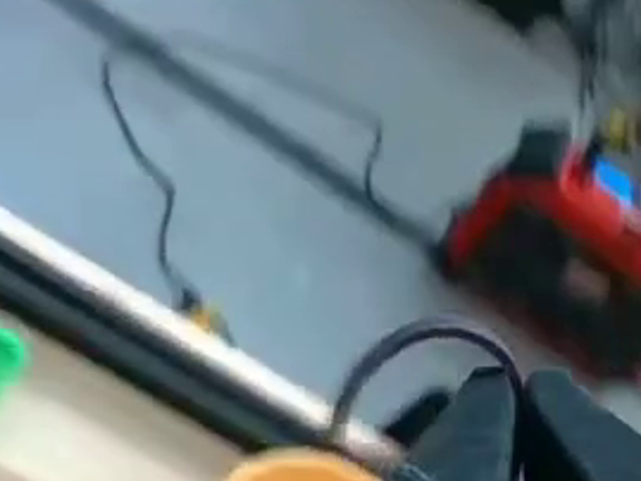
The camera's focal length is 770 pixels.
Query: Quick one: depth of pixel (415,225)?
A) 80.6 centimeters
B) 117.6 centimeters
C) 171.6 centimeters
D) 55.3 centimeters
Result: C)
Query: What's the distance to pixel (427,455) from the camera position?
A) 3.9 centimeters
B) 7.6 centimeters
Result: B)
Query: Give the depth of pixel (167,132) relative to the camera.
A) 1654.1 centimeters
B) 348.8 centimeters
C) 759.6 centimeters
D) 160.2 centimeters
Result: D)
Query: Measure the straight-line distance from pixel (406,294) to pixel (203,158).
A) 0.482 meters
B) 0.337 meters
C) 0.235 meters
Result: A)
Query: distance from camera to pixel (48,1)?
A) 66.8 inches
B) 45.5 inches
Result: A)
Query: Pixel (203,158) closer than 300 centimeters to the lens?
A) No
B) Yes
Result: B)
